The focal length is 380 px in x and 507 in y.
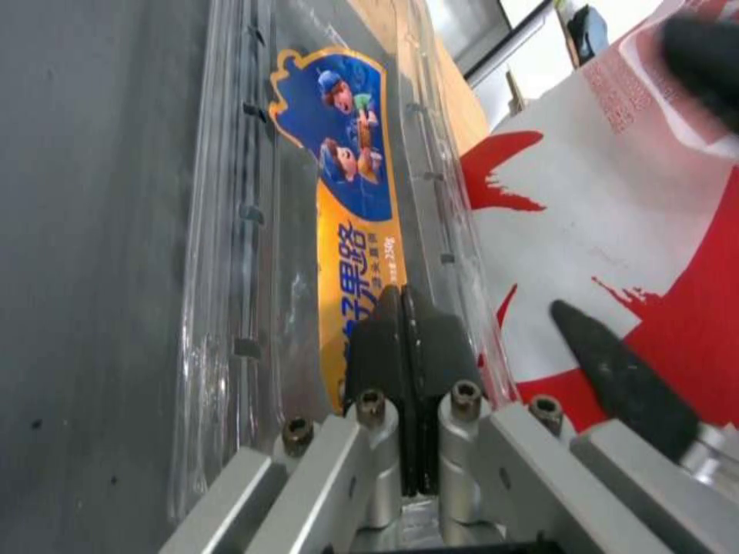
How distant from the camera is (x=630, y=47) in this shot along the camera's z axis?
0.248 meters

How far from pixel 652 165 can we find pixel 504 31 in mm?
2652

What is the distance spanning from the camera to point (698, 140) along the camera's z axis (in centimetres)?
19.3

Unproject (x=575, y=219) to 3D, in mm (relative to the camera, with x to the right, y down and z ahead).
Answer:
(129, -29, 232)

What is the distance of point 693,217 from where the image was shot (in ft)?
0.600

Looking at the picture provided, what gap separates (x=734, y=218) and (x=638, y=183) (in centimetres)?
4.7

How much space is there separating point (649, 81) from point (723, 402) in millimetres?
152

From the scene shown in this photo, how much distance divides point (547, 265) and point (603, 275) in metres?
0.034

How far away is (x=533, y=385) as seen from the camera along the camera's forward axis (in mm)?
212

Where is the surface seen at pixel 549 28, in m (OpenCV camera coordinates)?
(1.131, -1.183, 2.303)

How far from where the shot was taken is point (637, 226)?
20.2 cm

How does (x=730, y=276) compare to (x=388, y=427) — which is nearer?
(x=388, y=427)

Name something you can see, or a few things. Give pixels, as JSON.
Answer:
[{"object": "lid", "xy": [255, 231]}]

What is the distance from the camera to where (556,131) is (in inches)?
11.01

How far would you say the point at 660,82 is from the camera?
0.219 m

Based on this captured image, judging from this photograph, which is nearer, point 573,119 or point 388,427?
point 388,427

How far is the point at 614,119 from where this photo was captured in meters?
0.241

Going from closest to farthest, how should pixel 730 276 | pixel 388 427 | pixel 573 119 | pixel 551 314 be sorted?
1. pixel 388 427
2. pixel 730 276
3. pixel 551 314
4. pixel 573 119
